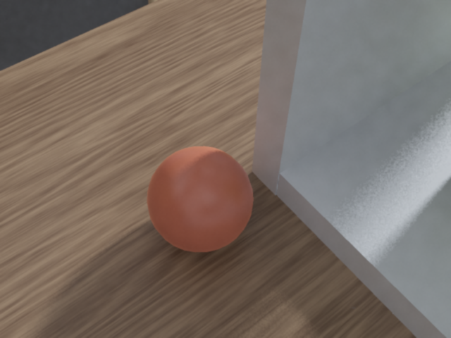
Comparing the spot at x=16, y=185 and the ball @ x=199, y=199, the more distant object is the spot at x=16, y=185.
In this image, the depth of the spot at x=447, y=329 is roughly 170 millimetres.
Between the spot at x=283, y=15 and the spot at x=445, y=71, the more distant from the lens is the spot at x=445, y=71.
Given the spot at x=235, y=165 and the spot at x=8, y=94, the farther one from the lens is the spot at x=8, y=94.
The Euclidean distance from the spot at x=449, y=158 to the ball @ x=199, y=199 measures 108 millimetres.
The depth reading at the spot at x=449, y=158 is 212 millimetres.
